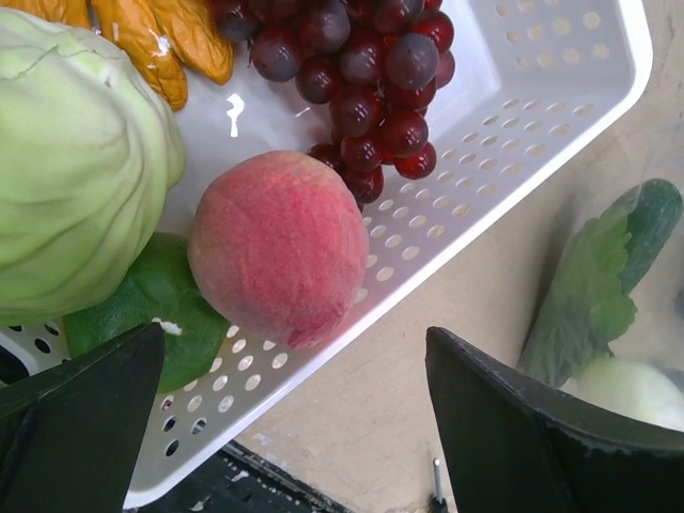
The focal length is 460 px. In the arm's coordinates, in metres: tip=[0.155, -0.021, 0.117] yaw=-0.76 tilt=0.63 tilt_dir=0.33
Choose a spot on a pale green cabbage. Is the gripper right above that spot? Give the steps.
Pale green cabbage: at (6, 160)
Where the gripper would land: (280, 316)
Error right in the image ≈ -0.072 m
Error up in the image ≈ 0.056 m
Image right, in the arm's axes = (cos(yaw), sin(yaw)) = (cos(-0.76), sin(-0.76)) = (0.725, -0.689)
Image up, in the arm's axes = (-sin(yaw), cos(yaw)) = (0.689, 0.725)
Move = error right × image right + error up × image up = -0.072 × (0.725, -0.689) + 0.056 × (0.689, 0.725) = (-0.014, 0.090) m
Goal = tip + move = (0.155, -0.021) + (-0.014, 0.090) = (0.141, 0.069) m
Distance to move = √((-0.014)² + 0.090²) = 0.091 m
Lined up (within 0.02 m)? 0.091 ≥ 0.02, so no
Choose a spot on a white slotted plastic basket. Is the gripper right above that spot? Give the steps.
White slotted plastic basket: at (541, 96)
Where the gripper would land: (280, 316)
Error right in the image ≈ 0.153 m
Error up in the image ≈ 0.079 m
Image right, in the arm's axes = (cos(yaw), sin(yaw)) = (cos(-0.76), sin(-0.76)) = (0.725, -0.689)
Image up, in the arm's axes = (-sin(yaw), cos(yaw)) = (0.689, 0.725)
Move = error right × image right + error up × image up = 0.153 × (0.725, -0.689) + 0.079 × (0.689, 0.725) = (0.165, -0.048) m
Goal = tip + move = (0.155, -0.021) + (0.165, -0.048) = (0.320, -0.069) m
Distance to move = √(0.165² + (-0.048)²) = 0.172 m
Lined up (within 0.02 m)? 0.172 ≥ 0.02, so no
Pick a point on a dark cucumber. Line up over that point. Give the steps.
Dark cucumber: at (656, 214)
Where the gripper would land: (280, 316)
Error right in the image ≈ 0.216 m
Error up in the image ≈ 0.019 m
Image right, in the arm's axes = (cos(yaw), sin(yaw)) = (cos(-0.76), sin(-0.76)) = (0.725, -0.689)
Image up, in the arm's axes = (-sin(yaw), cos(yaw)) = (0.689, 0.725)
Move = error right × image right + error up × image up = 0.216 × (0.725, -0.689) + 0.019 × (0.689, 0.725) = (0.170, -0.135) m
Goal = tip + move = (0.155, -0.021) + (0.170, -0.135) = (0.325, -0.156) m
Distance to move = √(0.170² + (-0.135)²) = 0.217 m
Lined up before the move (within 0.02 m)? 0.217 ≥ 0.02, so no
